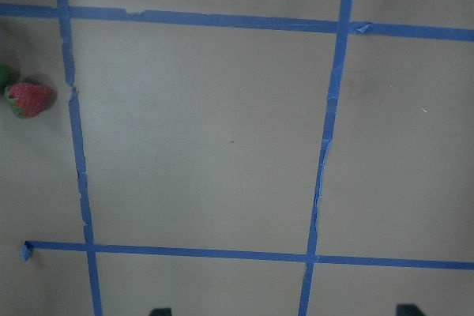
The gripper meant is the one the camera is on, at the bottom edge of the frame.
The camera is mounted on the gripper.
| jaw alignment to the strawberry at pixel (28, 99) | 21 centimeters left; 11 centimeters up |
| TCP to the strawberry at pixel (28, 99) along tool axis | 17 centimeters |
